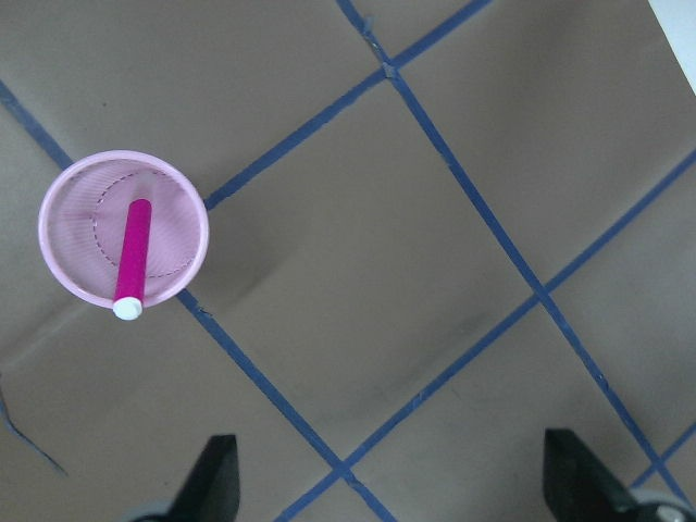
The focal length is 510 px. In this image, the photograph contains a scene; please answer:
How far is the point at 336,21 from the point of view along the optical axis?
395 mm

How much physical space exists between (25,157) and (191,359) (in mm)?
189

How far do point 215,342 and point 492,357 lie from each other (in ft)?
0.805

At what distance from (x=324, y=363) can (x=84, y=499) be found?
214 mm

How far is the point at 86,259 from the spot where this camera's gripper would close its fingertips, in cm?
25.4

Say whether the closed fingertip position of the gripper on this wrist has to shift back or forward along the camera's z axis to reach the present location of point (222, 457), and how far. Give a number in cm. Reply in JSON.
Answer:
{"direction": "back", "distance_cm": 3.0}

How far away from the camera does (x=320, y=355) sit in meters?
0.425

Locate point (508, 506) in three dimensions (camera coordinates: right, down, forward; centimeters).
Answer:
(15.2, 23.6, 48.6)

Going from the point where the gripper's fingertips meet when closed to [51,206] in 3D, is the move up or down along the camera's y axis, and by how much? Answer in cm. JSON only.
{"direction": "up", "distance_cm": 8.8}

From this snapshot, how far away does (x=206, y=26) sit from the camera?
1.226 ft

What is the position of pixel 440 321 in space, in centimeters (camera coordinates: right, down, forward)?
(8.0, 5.3, 44.7)

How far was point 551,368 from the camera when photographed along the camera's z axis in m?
0.479

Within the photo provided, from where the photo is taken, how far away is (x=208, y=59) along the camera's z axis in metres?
0.377

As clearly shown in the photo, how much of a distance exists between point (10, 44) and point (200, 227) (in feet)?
0.665

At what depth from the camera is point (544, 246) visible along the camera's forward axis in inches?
18.19

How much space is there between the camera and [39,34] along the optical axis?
1.146ft

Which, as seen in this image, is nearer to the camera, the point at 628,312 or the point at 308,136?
the point at 308,136

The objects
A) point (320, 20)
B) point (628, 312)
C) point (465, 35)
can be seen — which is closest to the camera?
point (320, 20)

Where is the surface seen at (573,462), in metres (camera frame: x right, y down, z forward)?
(0.056, 0.050, 0.126)

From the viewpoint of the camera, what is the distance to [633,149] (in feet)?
1.547

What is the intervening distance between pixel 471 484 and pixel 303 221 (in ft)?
0.959

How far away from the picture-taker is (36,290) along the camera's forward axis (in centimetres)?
36.9

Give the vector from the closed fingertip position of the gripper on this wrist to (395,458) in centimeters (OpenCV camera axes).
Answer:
(2.9, 11.9, 29.2)

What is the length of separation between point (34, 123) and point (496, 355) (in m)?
0.416

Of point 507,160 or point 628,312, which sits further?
point 628,312

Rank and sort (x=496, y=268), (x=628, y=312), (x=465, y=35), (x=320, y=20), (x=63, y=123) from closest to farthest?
(x=63, y=123) < (x=320, y=20) < (x=465, y=35) < (x=496, y=268) < (x=628, y=312)
